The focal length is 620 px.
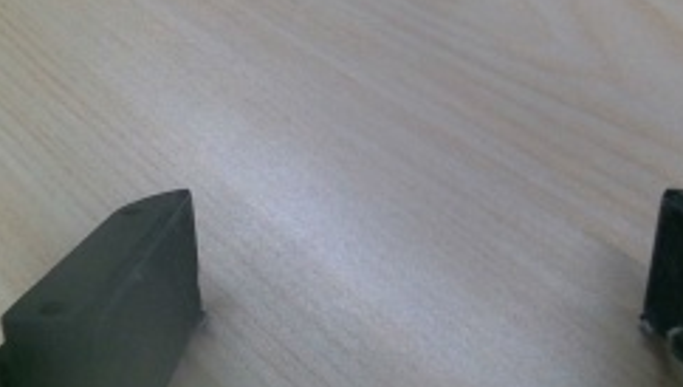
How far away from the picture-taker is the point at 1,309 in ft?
0.352

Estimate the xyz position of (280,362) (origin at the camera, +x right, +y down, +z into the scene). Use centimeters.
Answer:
(-1.0, 2.8, 10.1)

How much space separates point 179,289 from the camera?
8.1 centimetres

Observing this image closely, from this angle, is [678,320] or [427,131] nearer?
[678,320]

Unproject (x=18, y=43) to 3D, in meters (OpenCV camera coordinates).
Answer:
(-0.071, -0.033, 0.137)

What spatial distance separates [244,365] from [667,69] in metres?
0.104

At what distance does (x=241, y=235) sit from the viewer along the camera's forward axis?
0.112 meters

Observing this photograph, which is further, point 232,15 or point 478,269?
point 232,15

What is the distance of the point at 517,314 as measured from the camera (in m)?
0.103

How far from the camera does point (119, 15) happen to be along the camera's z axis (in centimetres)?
14.0

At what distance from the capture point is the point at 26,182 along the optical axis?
4.71 inches

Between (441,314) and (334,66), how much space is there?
5.7 cm

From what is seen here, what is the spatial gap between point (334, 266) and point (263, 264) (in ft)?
0.041

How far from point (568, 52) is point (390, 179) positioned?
5.0cm

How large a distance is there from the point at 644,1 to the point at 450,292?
8.4 centimetres

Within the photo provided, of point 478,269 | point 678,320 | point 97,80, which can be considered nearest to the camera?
point 678,320

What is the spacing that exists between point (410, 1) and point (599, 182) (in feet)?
0.191

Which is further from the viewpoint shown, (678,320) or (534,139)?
(534,139)

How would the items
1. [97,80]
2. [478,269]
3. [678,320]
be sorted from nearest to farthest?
[678,320] → [478,269] → [97,80]

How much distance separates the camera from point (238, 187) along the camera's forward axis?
0.117 metres

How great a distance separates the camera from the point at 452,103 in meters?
0.124

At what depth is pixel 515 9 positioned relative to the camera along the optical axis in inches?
5.35

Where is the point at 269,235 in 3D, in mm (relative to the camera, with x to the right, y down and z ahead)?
(-13, 8, 112)
